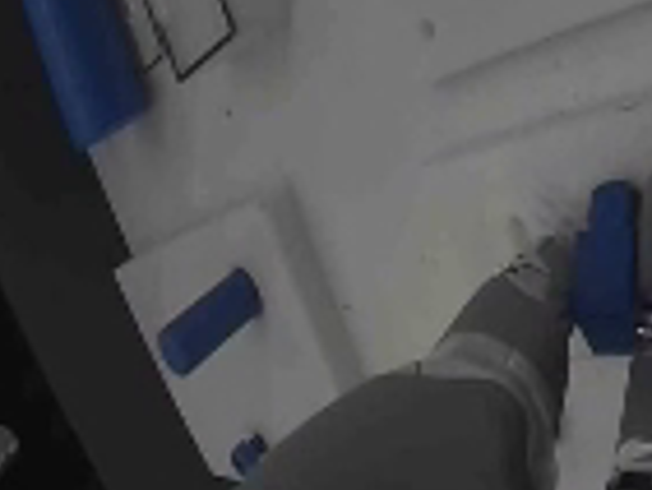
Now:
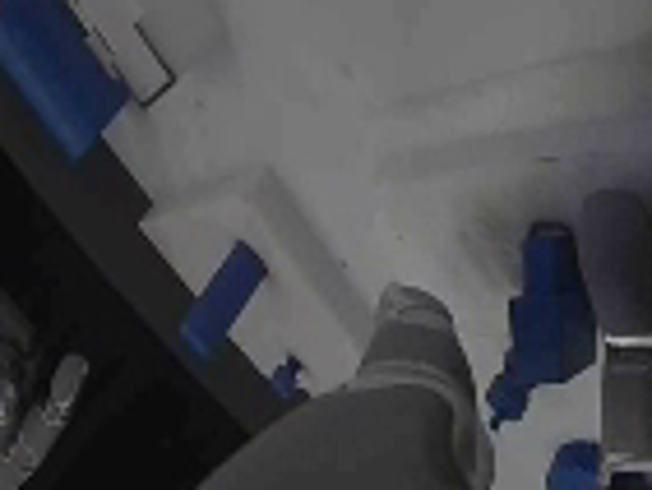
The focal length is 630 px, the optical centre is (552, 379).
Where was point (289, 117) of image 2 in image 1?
[331, 115]
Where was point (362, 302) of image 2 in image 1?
[357, 352]
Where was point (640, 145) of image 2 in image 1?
out of view
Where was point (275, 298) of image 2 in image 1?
[260, 340]
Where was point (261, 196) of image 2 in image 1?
[276, 209]
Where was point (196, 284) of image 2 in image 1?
[164, 345]
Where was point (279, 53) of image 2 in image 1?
[343, 35]
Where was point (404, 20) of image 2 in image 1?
out of view
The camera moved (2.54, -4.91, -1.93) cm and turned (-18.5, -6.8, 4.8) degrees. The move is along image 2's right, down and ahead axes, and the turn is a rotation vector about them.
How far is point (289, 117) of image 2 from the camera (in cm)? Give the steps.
Same point in image 1: (331, 115)
Lens distortion: too large to triangulate
Estimated depth ≈ 17.3 cm
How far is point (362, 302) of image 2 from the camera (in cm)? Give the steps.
Same point in image 1: (357, 352)
Lens distortion: too large to triangulate
Estimated depth ≈ 23.4 cm
